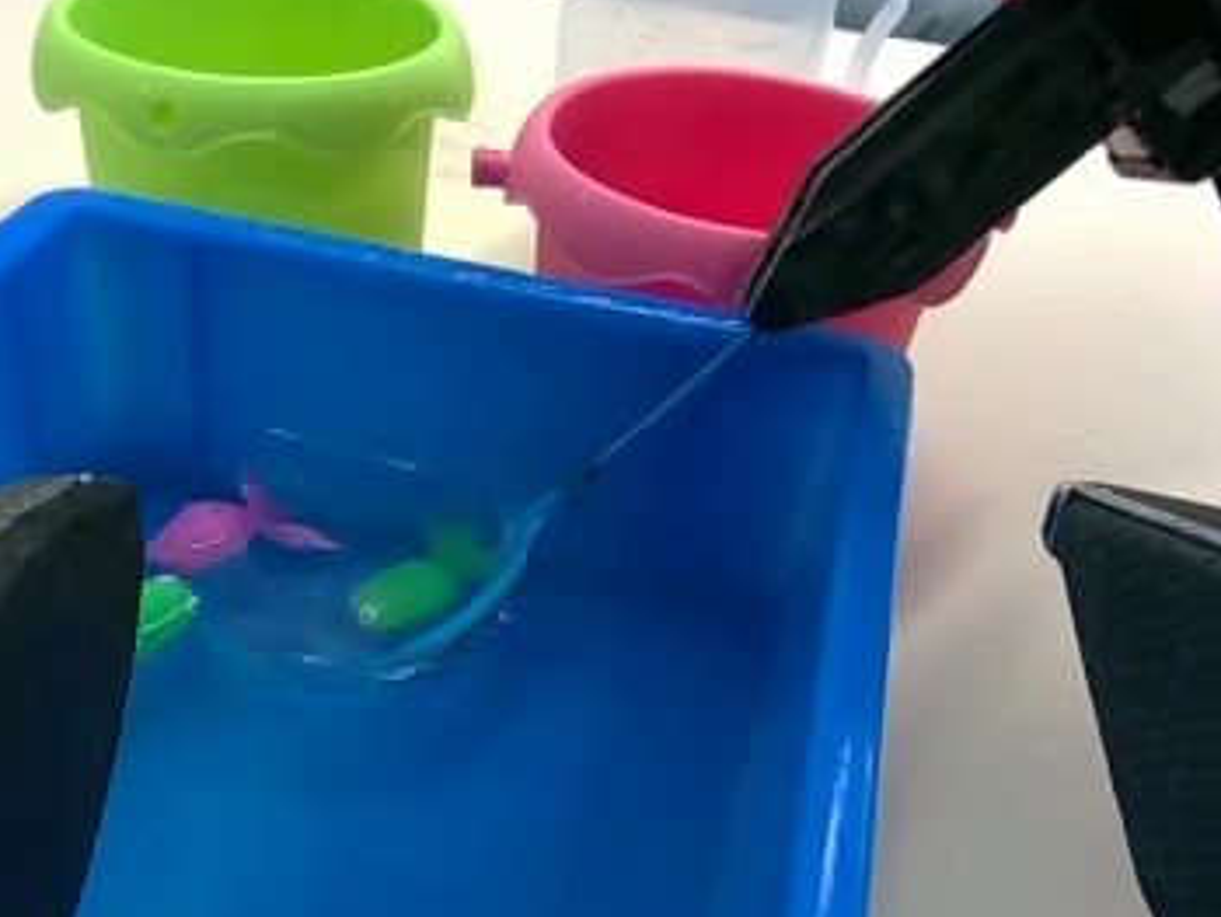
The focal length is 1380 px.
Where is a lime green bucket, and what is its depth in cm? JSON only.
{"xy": [242, 81], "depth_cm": 31.8}
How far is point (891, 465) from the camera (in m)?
0.234
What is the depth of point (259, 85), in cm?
31.9
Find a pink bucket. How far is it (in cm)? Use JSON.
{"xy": [608, 151], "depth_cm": 35.9}
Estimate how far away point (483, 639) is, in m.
0.300
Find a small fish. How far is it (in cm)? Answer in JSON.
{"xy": [204, 535], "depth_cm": 31.9}
